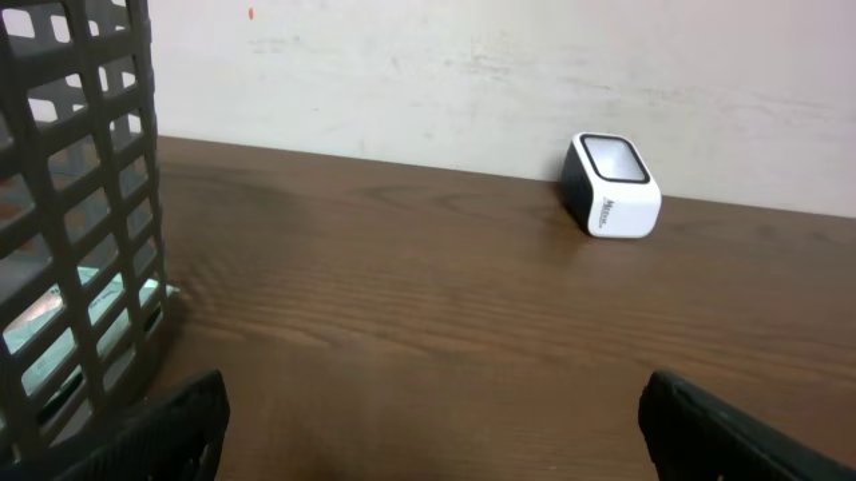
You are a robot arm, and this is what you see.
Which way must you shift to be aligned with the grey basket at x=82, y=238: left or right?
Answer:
Left, that's it.
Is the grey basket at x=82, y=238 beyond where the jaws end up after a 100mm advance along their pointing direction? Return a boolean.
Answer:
False
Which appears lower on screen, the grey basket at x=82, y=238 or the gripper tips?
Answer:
In the 2D image, the gripper tips appear lower than the grey basket at x=82, y=238.
